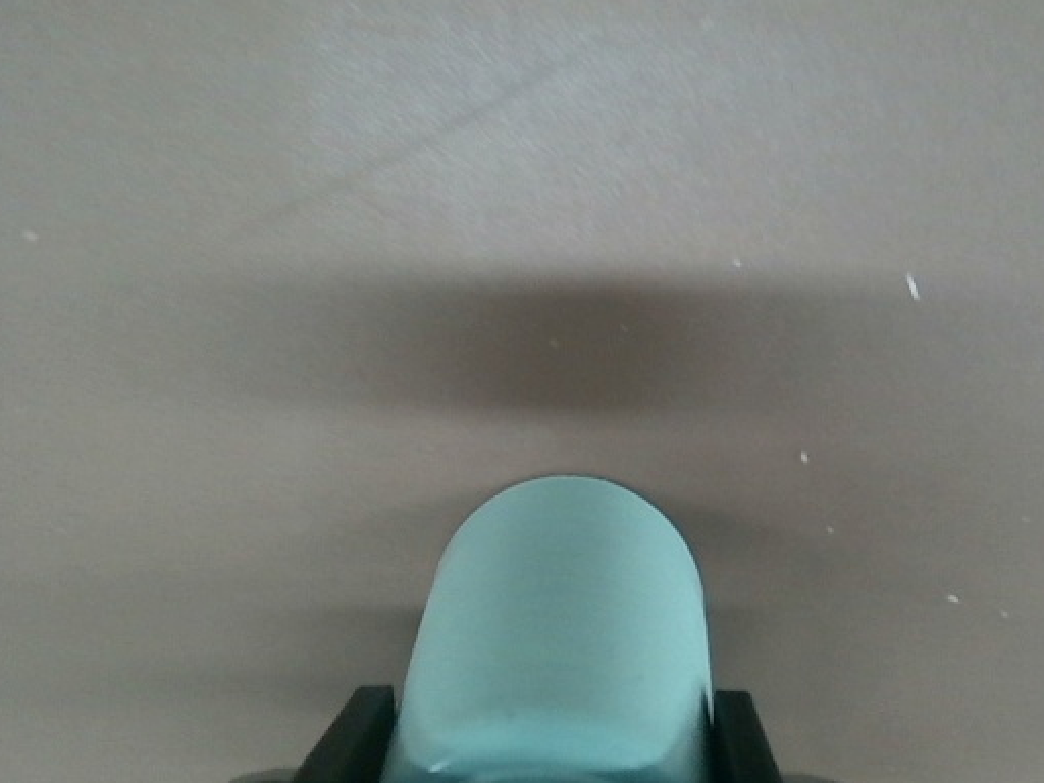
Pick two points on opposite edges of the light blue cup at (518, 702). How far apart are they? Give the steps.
Physical span ≈ 5.3 cm
Opposite edges: (402, 702), (708, 702)
Span in pixels = 708 − 402 = 306 px
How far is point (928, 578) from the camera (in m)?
0.194
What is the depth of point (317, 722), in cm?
20.4
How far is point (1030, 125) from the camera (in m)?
0.167
